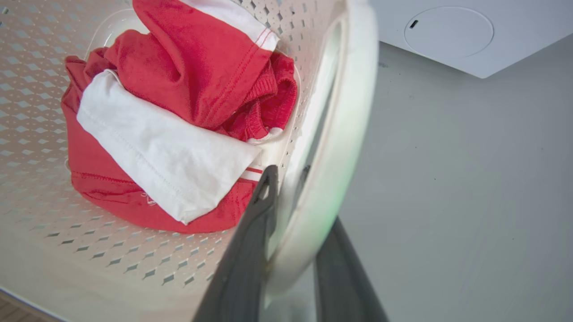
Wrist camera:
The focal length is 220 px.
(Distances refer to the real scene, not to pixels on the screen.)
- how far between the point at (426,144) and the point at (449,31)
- About 0.190 m, straight-line.
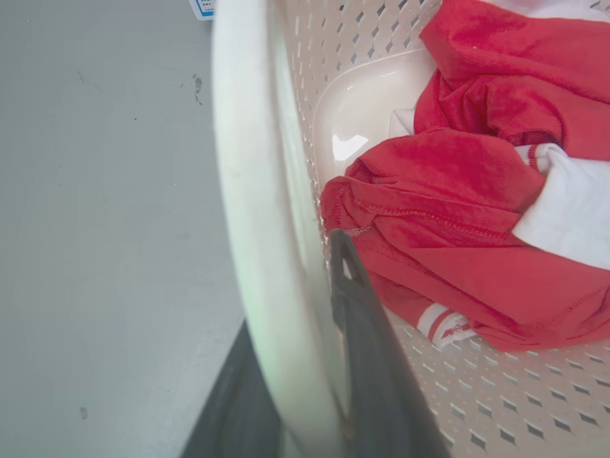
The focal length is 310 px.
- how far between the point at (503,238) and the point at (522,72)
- About 0.111 m, straight-line.
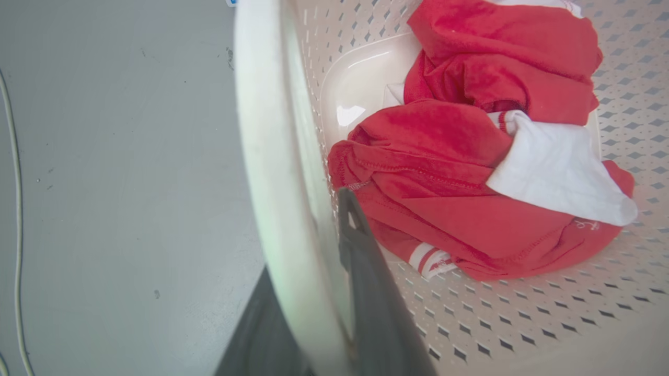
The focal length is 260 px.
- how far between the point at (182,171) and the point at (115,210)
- About 0.130 m, straight-line.
